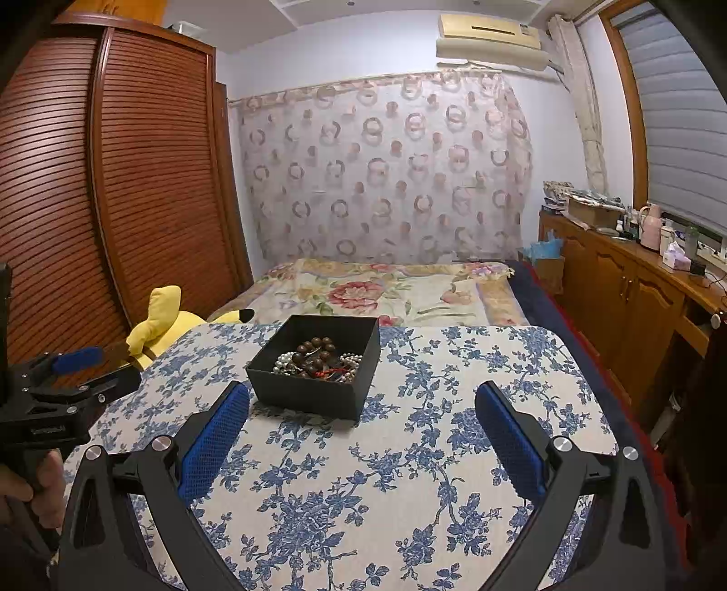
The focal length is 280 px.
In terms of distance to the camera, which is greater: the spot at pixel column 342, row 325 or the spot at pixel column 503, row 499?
the spot at pixel column 342, row 325
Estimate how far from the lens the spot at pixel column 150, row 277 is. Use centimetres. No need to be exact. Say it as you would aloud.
eighty-three centimetres
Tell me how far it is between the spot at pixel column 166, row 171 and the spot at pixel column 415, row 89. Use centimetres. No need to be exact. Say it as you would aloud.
one hundred seventy-eight centimetres
